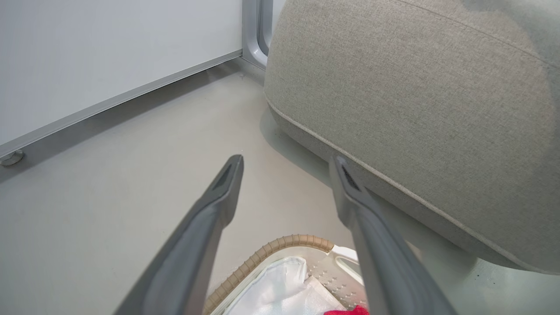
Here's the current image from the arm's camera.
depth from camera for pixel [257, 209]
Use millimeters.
384 millimeters.

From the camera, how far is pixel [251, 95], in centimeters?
59.6 centimeters, roughly.

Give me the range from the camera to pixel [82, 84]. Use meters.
Close to 0.352 meters.

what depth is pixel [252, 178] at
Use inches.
That's 16.7 inches.

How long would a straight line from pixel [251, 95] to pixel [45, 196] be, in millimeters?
Around 471 millimeters.

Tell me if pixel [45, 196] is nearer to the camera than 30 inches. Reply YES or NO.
YES.

